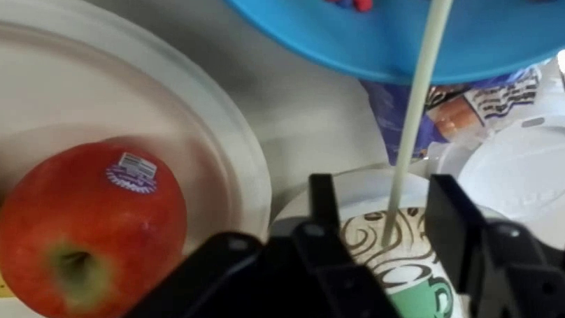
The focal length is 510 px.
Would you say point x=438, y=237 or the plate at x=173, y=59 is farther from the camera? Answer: the plate at x=173, y=59
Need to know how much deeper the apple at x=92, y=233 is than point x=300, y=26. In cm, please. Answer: 4.2 cm
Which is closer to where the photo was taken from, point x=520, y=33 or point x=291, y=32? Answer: point x=291, y=32
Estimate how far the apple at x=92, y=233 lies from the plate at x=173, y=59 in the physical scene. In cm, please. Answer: 7.1 cm
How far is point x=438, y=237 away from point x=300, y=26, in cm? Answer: 8.1 cm
